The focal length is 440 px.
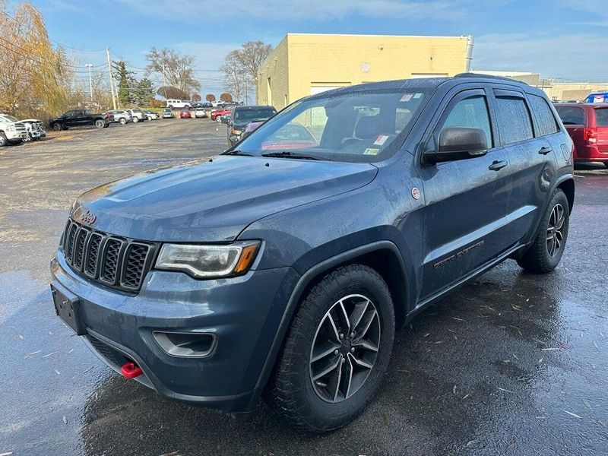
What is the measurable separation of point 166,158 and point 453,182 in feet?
51.5

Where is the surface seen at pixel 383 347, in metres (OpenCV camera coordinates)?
(0.47, 0.70, 2.59)

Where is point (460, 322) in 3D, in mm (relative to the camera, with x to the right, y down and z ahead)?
(1295, 785, 3668)

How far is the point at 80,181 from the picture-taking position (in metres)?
11.8

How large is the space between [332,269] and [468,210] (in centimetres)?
135

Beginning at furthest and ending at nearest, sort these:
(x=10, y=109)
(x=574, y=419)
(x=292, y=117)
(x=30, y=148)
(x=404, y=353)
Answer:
(x=10, y=109)
(x=30, y=148)
(x=292, y=117)
(x=404, y=353)
(x=574, y=419)

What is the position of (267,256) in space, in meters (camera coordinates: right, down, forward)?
(-0.16, 0.12, 1.93)

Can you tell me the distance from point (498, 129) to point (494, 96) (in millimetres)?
281

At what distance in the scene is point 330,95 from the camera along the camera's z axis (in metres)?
3.78

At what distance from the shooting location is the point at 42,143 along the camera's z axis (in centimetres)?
2761

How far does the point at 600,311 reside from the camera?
3.83 m

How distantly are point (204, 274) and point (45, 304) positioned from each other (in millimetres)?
3001

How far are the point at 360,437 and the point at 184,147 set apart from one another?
21.3 meters

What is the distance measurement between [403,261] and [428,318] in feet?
4.62

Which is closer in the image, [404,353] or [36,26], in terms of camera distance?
[404,353]

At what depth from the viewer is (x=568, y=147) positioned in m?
4.58

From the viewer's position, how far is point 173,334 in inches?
73.9

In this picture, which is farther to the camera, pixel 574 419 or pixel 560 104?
pixel 560 104

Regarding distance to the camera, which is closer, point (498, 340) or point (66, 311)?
point (66, 311)

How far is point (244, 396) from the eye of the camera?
1975 millimetres

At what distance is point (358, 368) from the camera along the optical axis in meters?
2.54

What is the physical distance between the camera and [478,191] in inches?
124

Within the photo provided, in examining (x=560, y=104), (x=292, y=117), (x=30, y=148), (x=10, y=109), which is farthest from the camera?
(x=10, y=109)
